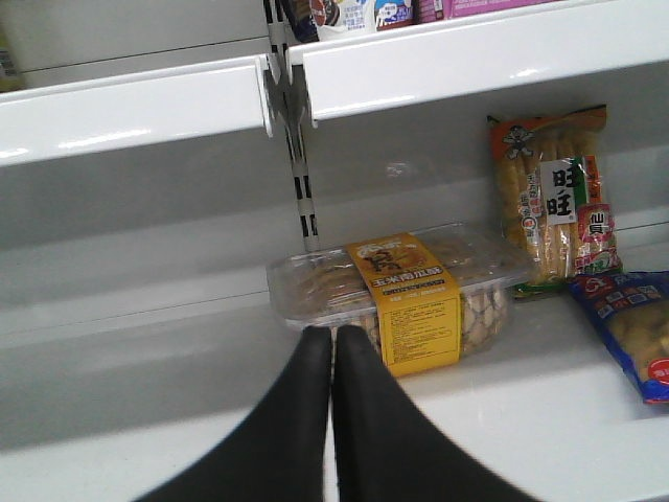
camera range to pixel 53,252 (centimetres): 60
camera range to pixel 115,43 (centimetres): 56
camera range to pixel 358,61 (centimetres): 23
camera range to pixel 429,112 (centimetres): 59
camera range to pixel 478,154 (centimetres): 61
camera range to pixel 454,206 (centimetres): 63
